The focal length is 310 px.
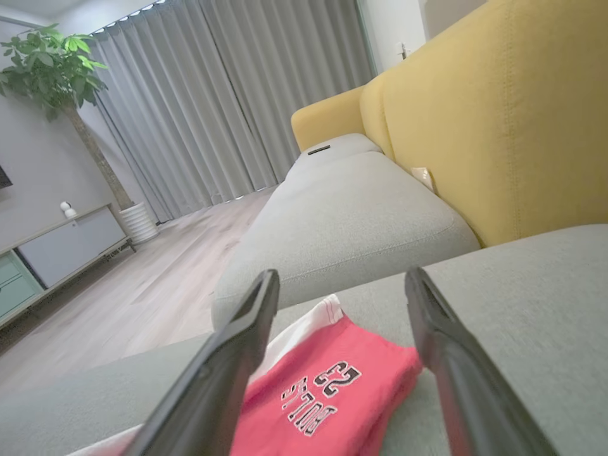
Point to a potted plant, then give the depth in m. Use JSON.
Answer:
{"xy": [53, 56], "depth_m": 2.758}

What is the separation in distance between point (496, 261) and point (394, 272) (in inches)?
8.88

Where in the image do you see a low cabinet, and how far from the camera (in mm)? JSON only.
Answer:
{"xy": [28, 266], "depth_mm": 2090}

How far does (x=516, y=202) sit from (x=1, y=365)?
2.368m

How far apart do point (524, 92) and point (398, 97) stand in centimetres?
71.5

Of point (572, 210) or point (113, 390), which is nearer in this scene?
point (113, 390)

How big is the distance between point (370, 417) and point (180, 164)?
399.3 cm

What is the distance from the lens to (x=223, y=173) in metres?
3.814

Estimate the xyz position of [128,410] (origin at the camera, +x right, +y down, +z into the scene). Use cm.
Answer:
(-18.6, 19.4, 33.3)

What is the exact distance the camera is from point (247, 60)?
11.183 feet

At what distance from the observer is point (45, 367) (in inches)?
57.07

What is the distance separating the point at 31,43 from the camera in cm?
274.1

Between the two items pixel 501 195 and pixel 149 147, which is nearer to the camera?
pixel 501 195

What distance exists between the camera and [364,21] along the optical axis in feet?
10.130

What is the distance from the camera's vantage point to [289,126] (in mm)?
3587

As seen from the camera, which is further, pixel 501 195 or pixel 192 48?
pixel 192 48

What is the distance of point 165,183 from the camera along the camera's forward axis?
3.907 metres

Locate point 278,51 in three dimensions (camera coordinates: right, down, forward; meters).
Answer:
(-0.251, -1.792, 3.356)

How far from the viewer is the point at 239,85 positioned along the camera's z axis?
11.451 feet
